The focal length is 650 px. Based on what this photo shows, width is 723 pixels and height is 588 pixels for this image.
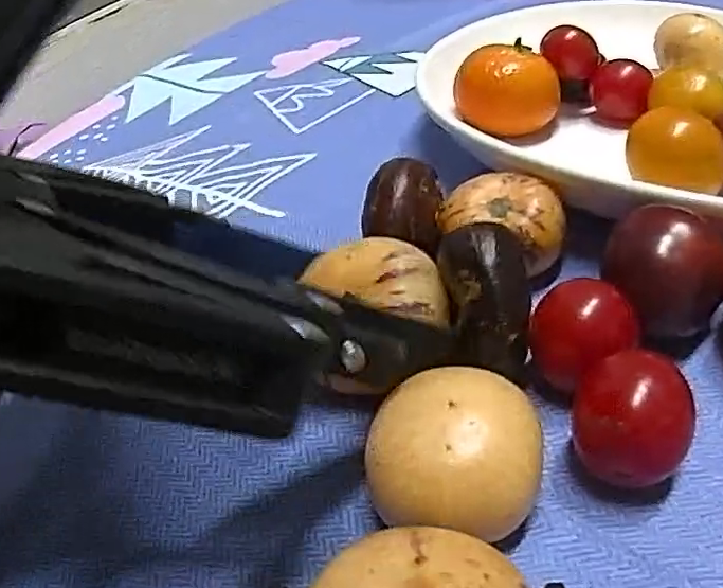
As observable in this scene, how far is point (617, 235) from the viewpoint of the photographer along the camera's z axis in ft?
0.574

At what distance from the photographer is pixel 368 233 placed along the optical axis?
7.95 inches

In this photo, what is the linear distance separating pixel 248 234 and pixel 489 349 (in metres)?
0.079

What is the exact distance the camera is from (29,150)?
442 millimetres

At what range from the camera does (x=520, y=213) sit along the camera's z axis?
0.200m

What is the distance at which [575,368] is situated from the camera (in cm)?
15.7

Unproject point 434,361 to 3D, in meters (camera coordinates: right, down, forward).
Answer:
(0.018, 0.017, 0.163)

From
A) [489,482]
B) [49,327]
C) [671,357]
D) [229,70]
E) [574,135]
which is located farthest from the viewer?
[229,70]

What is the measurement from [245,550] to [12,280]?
97mm

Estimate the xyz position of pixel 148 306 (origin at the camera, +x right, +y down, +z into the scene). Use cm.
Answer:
(-3.2, 0.1, 9.4)

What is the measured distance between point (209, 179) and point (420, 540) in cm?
26.4

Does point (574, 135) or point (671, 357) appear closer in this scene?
point (671, 357)

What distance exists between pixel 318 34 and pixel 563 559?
49.1cm

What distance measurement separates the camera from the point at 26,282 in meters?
0.085

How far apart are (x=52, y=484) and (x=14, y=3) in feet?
0.487

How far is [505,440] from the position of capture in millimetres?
133

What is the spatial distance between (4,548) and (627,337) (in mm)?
188

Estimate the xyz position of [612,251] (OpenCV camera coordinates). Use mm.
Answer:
(70, -14, 175)

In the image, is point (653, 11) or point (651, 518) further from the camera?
point (653, 11)

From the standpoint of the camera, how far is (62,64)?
1.245 m

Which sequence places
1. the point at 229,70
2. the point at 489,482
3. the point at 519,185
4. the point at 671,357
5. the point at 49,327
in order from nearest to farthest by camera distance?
the point at 49,327 < the point at 489,482 < the point at 671,357 < the point at 519,185 < the point at 229,70

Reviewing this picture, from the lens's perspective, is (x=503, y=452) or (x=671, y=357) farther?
(x=671, y=357)

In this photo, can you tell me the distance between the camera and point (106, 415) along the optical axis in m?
0.202
